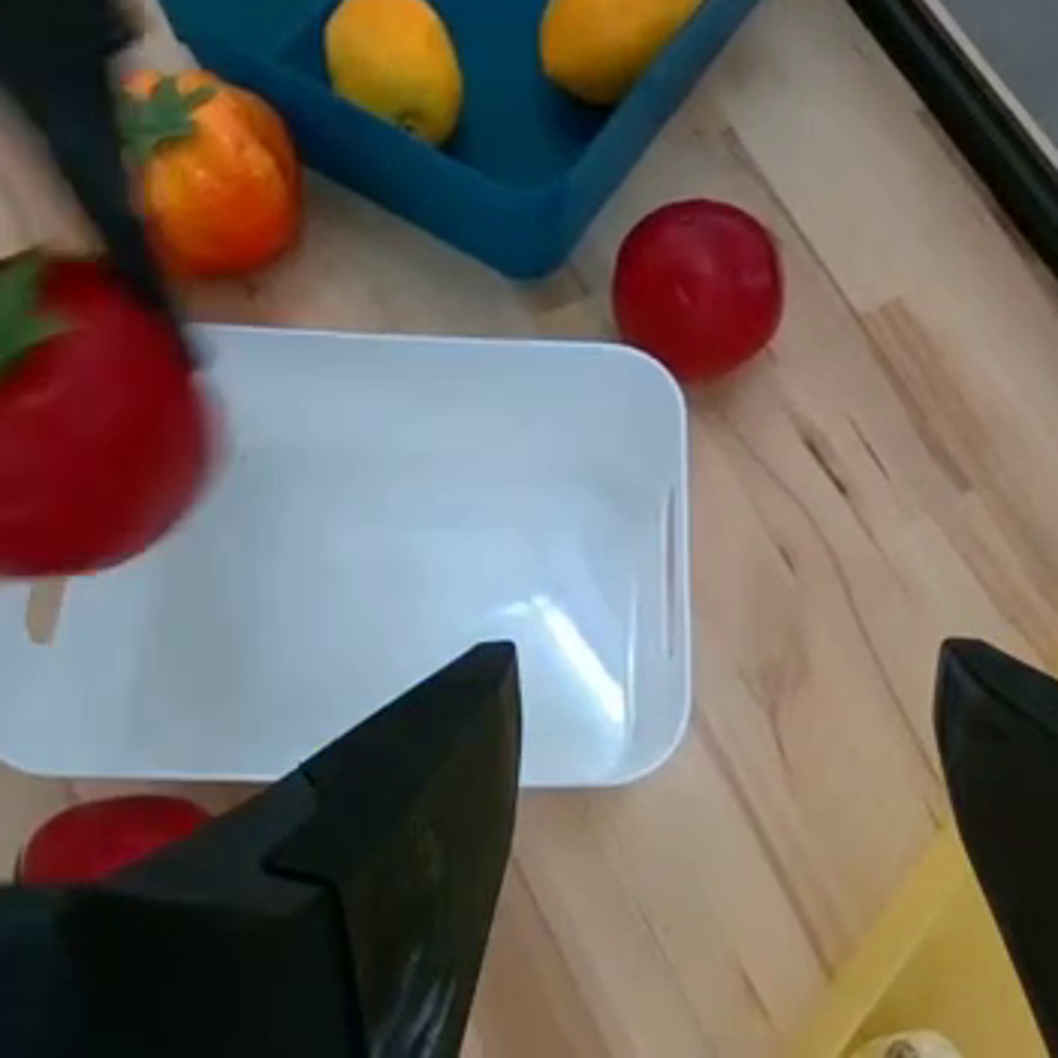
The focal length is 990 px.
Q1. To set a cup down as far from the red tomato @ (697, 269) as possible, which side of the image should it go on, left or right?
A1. Left.

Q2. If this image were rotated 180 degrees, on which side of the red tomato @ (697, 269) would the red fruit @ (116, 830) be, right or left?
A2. Right.

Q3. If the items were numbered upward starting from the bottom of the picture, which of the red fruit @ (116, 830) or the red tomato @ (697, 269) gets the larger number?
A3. The red tomato.

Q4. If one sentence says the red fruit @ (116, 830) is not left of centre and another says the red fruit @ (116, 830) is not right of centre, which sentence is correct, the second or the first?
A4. The second.

